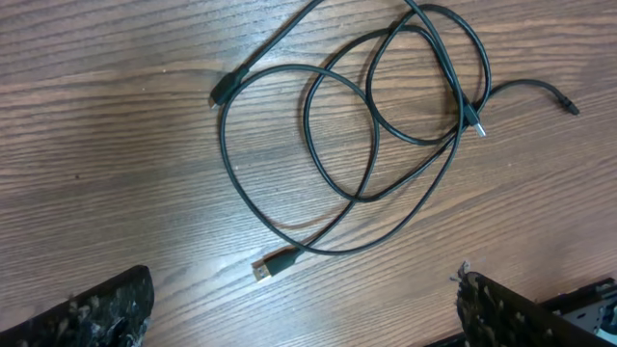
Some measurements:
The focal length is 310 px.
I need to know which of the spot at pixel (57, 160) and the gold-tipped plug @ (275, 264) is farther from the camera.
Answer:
The gold-tipped plug @ (275, 264) is farther.
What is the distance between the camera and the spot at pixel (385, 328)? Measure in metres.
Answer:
0.368 metres or so.
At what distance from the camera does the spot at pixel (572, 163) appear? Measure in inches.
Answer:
Around 14.3 inches.
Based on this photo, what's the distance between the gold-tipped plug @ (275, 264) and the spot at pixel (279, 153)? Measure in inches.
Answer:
About 4.1 inches, straight-line.
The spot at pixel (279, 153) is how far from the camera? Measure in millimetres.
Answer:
About 261 millimetres.
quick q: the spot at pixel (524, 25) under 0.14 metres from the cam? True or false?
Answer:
false
